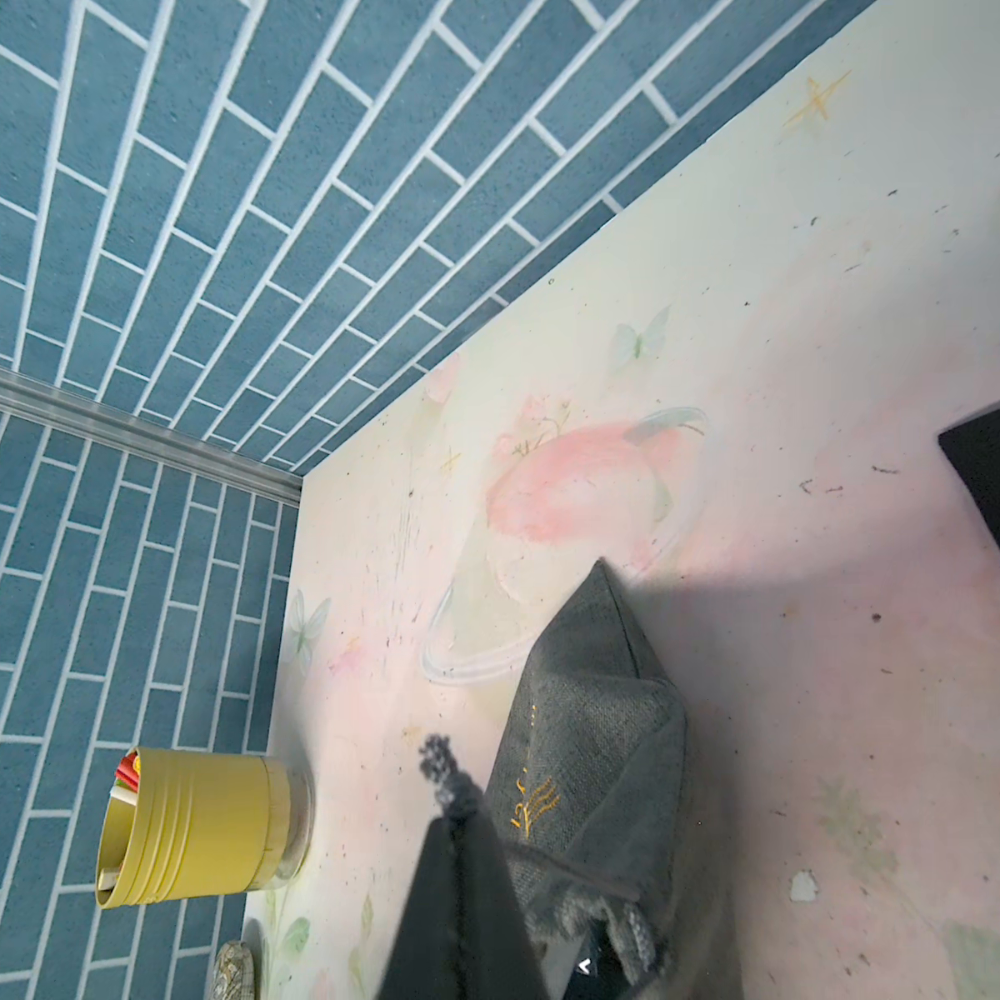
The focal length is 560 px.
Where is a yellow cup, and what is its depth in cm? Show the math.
Position in the image: (210, 835)
Opposite edges: (104, 825), (304, 842)
Size in pixels = √((304 − 104)² + (842 − 825)²) = 201 px
True size ≈ 17.8 cm
Distance = focal length × true size ÷ size in pixels = 560 × 17.8 ÷ 201 = 49.6 cm
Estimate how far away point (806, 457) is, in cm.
27.2
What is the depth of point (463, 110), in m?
0.378
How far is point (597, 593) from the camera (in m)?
0.338
